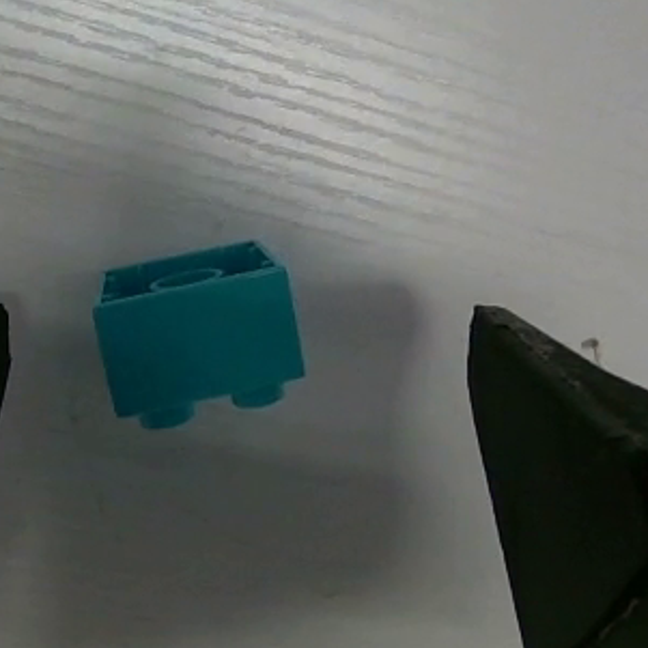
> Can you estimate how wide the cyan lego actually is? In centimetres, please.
Looks like 3.1 centimeters.
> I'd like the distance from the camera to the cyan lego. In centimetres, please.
Its depth is about 13.6 centimeters.
